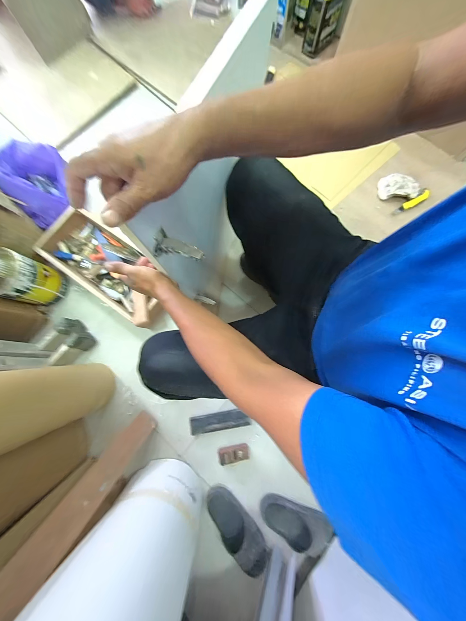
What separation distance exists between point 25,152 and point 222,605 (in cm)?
181.2

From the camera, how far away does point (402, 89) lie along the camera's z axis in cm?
20.0

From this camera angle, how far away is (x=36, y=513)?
0.55 metres

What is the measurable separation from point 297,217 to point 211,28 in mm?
1552

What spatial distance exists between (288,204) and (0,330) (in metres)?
0.99

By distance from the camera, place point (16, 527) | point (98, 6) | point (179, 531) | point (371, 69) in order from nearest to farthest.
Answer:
point (371, 69) < point (16, 527) < point (179, 531) < point (98, 6)

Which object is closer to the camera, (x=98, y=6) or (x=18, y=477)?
(x=18, y=477)

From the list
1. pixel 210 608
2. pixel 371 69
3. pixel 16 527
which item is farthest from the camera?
pixel 210 608

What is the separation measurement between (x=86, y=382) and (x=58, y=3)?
5.732 ft

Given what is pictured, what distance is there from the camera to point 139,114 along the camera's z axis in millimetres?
1037

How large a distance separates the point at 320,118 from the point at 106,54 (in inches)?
65.57

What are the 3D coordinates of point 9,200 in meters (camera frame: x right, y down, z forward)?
(-0.794, -0.391, 0.723)

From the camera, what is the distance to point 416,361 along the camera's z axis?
16.1 cm

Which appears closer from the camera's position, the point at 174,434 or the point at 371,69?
the point at 371,69

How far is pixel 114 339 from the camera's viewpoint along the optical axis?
0.96 m

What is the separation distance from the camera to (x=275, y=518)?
2.158 feet

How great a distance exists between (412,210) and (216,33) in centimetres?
143.5

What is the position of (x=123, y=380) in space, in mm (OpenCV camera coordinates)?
(-425, 272, 787)

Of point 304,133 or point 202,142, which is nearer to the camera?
point 202,142

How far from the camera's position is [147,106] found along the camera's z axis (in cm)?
104.0

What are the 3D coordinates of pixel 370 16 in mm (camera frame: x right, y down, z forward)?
(571, -1220, 844)

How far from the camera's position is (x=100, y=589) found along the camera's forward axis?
529mm

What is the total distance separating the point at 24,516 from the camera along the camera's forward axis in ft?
1.72
